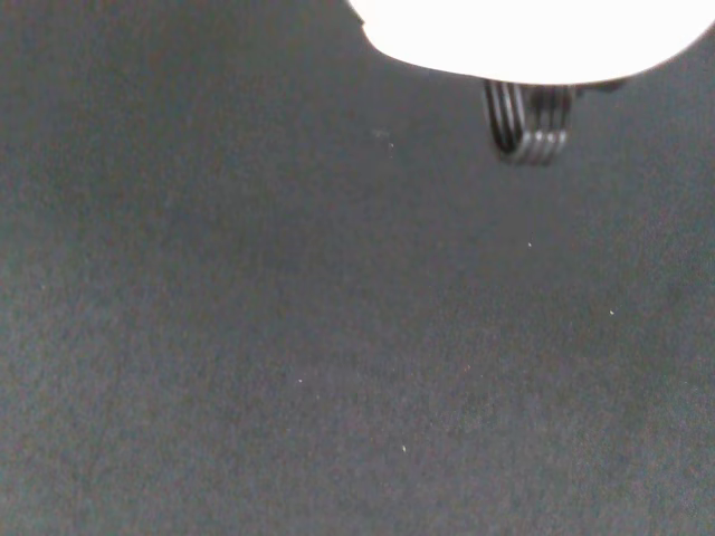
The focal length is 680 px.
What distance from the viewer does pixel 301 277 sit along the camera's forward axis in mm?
247

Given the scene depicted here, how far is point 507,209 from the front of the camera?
242 millimetres

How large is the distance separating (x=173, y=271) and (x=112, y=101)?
0.218 feet

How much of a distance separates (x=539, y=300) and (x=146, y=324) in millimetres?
142

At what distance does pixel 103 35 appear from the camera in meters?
0.25

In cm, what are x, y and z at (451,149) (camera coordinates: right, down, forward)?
(3.2, -4.3, 24.3)

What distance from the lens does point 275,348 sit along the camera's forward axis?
0.25 meters

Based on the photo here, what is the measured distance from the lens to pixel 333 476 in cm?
24.7

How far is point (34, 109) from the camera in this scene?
254 millimetres

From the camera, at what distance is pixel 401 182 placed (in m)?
0.24

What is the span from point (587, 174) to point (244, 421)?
5.94 inches

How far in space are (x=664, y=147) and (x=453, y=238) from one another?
7.8cm

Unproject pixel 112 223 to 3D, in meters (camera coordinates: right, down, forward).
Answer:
(-0.091, -0.017, 0.252)

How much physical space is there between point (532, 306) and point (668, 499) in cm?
8.2

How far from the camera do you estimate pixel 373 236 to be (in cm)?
24.5

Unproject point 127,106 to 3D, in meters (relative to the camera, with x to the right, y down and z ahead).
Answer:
(-0.085, -0.060, 0.251)

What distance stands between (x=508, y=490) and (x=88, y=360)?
0.16 metres

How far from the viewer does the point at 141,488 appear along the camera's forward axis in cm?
25.2
